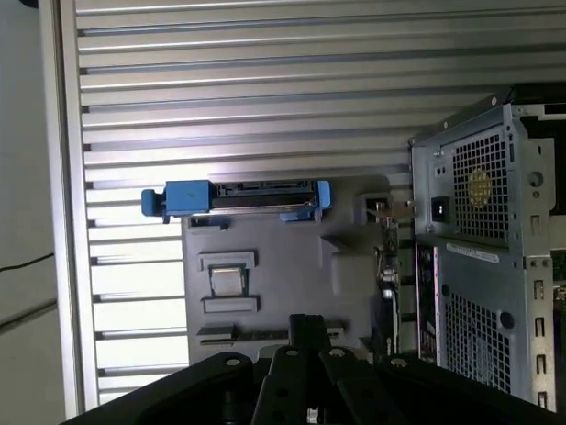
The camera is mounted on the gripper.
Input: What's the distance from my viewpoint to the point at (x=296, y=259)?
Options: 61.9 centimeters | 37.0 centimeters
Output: 37.0 centimeters
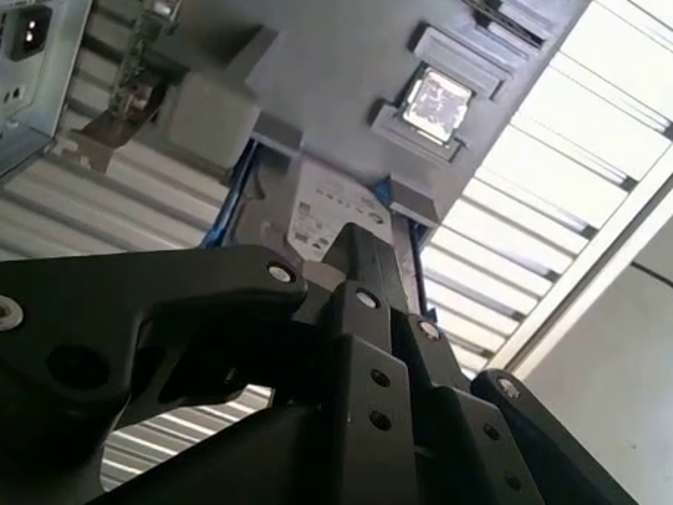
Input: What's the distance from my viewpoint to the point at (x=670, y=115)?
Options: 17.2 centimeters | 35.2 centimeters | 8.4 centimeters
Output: 35.2 centimeters
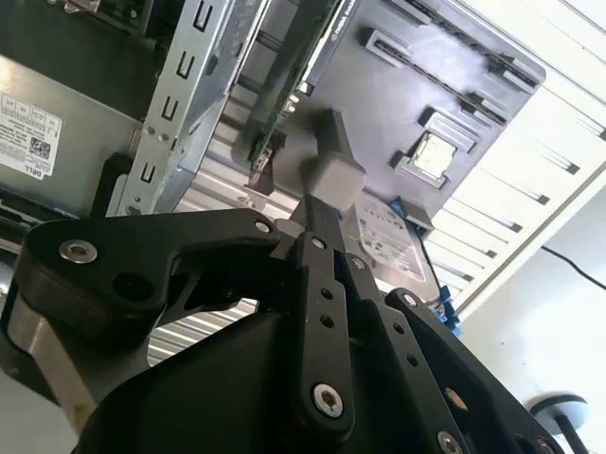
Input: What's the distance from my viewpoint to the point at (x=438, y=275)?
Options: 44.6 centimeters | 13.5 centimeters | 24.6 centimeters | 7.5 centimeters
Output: 44.6 centimeters
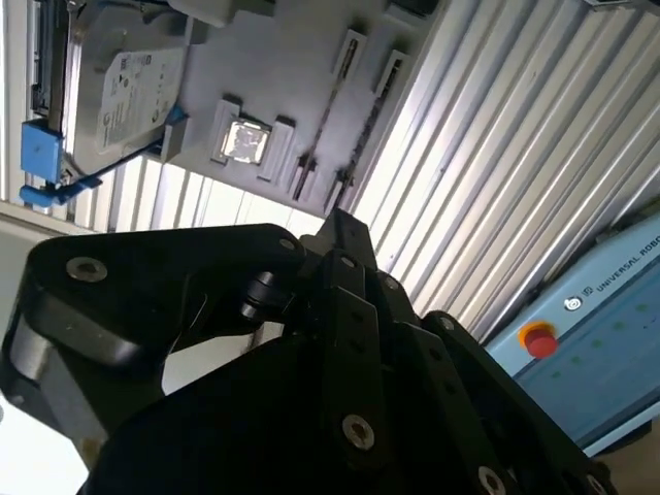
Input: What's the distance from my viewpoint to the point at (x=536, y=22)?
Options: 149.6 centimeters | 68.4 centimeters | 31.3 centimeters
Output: 31.3 centimeters
